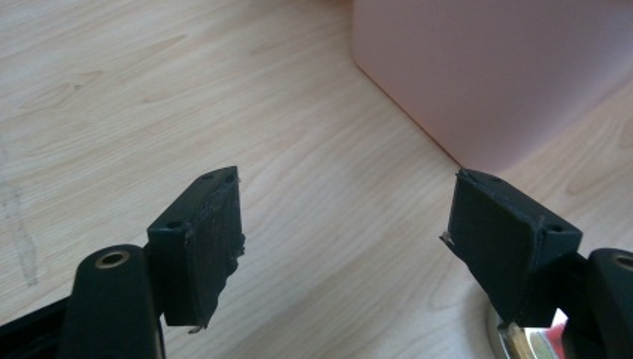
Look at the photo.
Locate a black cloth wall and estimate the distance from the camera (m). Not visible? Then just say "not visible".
not visible
Which is farther out, the point at <557, 147> or the box wall at <493, 74>? Not visible? Then just say "not visible".
point at <557, 147>
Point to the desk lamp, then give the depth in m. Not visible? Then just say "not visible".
not visible
what's the real distance the point at <496, 237> to the point at <369, 302>
Give it in m.
0.107
Please verify whether the lens is less than 0.058 m from the point at <211, 231>.
no
